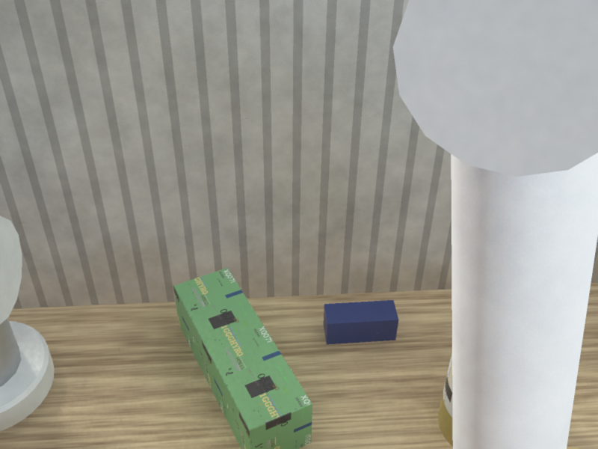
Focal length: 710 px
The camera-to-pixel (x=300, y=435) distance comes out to 71.7 centimetres.
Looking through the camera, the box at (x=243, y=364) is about 72.8 centimetres away.
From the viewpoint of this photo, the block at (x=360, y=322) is 81.7 centimetres away.
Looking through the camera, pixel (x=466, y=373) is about 30.9 centimetres away.
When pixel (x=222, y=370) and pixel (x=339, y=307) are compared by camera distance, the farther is pixel (x=339, y=307).
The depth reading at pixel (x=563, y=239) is 24.9 centimetres.
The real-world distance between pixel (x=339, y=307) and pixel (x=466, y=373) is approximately 52.7 centimetres.
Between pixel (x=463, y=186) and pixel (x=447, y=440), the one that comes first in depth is pixel (x=463, y=186).
